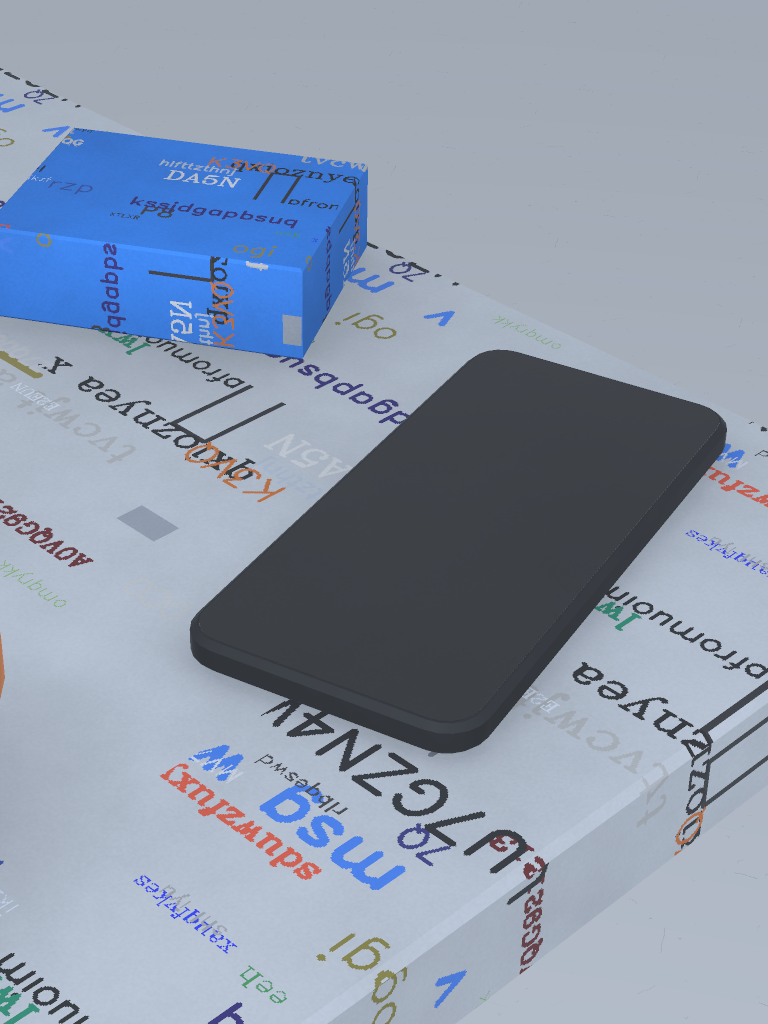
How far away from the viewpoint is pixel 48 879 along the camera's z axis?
1.379ft

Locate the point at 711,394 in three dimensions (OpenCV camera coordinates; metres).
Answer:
(0.306, -0.110, 2.065)

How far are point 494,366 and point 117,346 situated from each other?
0.335ft

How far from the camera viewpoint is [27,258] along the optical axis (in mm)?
589

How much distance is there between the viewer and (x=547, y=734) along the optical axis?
459mm

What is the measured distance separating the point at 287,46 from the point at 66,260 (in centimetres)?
222.3

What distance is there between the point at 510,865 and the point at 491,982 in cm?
2.5

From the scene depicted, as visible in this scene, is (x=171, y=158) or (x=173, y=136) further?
(x=173, y=136)

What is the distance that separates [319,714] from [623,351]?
1.70 metres

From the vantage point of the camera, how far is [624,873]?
45.6 cm

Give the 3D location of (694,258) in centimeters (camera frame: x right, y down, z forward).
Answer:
(32.2, -26.3, 229.3)

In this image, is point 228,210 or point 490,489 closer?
point 490,489

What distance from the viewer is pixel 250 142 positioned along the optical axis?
8.240 feet

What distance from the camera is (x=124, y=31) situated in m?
2.78

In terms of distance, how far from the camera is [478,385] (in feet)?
1.84

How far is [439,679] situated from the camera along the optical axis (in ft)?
1.51

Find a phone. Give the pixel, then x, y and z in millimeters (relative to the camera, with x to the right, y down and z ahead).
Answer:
[461, 550], at (18, 9, 499)

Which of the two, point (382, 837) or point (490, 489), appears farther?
point (490, 489)
